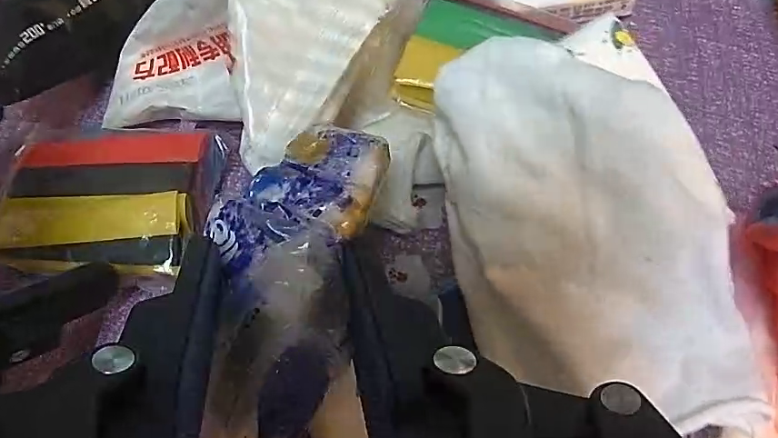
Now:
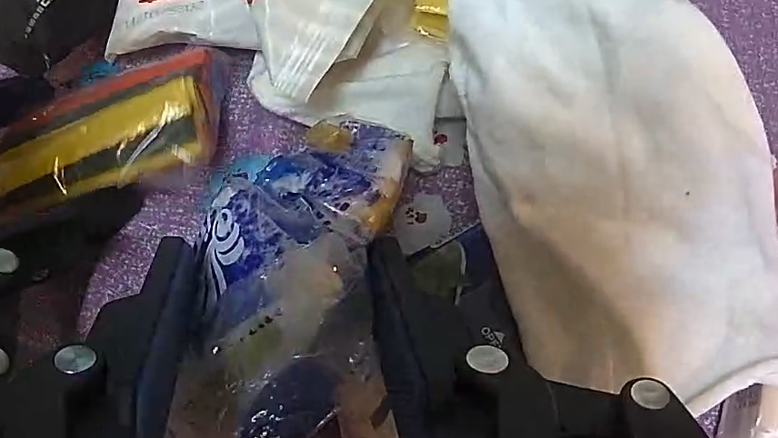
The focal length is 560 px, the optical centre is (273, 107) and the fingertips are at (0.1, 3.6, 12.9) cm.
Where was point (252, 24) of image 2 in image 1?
[234, 96]
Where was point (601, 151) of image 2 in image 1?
[571, 224]
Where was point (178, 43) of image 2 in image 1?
[170, 118]
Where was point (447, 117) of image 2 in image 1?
[426, 183]
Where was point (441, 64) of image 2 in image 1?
[418, 134]
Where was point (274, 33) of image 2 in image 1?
[253, 101]
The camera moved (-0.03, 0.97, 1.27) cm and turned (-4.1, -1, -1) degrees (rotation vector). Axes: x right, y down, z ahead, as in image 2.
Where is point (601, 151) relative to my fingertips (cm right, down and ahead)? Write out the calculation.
In image 1: (571, 224)
Lens distortion: too large to triangulate
Estimated depth ~ 9.2 cm
Right of the camera ~ 6.2 cm
Down from the camera ~ 0.8 cm
Offset = (right, down, depth) - fingertips = (6.2, 0.8, 9.2) - (0.1, 3.6, 12.9) = (6.1, -2.8, -3.7) cm
Is that point where the fingertips would close? no
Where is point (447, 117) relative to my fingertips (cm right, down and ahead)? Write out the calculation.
In image 1: (426, 183)
Lens distortion: too large to triangulate
Estimated depth ~ 15.6 cm
Right of the camera ~ 5.0 cm
Down from the camera ~ 0.3 cm
Offset = (right, down, depth) - fingertips = (5.0, 0.3, 15.6) - (0.1, 3.6, 12.9) = (4.9, -3.3, 2.7) cm
Is that point where the fingertips would close? no
